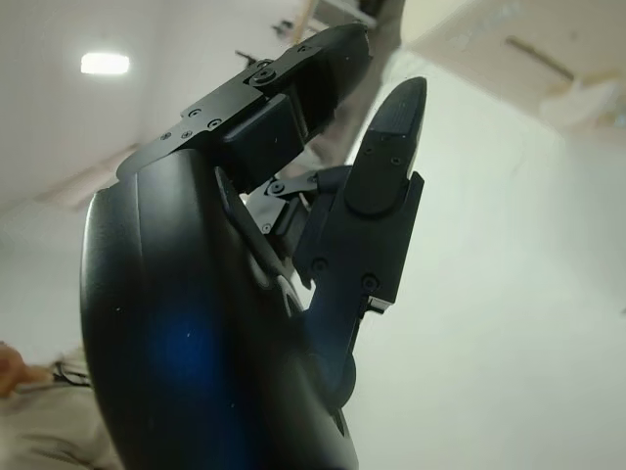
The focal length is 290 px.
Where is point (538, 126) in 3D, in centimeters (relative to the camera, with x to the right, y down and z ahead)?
(21.5, -9.3, 26.6)

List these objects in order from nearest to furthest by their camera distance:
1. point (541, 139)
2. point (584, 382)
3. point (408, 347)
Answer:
point (584, 382), point (541, 139), point (408, 347)

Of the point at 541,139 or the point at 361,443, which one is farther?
the point at 361,443

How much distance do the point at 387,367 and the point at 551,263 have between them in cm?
24.3

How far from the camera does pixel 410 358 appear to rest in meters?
0.351

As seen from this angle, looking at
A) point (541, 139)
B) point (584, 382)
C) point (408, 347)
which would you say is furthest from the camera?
point (408, 347)

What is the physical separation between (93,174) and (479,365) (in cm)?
418.1

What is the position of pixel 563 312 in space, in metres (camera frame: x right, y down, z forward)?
(0.191, 0.063, 0.212)

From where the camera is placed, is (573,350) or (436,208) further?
(436,208)

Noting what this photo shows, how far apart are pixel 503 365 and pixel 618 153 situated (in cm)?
18.5

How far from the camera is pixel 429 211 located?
1.260 ft

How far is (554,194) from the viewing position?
238 millimetres

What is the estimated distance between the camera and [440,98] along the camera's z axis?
42.7 centimetres

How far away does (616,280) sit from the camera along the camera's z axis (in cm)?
18.8

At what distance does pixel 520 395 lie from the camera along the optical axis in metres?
0.224

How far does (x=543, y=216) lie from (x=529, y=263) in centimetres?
4.1

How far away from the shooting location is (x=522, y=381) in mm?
225

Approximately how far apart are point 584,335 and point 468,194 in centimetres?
17.2

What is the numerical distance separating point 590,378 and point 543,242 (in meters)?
0.102

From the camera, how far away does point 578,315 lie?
20.3 cm

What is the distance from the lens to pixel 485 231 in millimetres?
292

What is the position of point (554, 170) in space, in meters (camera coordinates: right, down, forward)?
(0.209, -0.047, 0.242)

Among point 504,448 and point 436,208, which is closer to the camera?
point 504,448
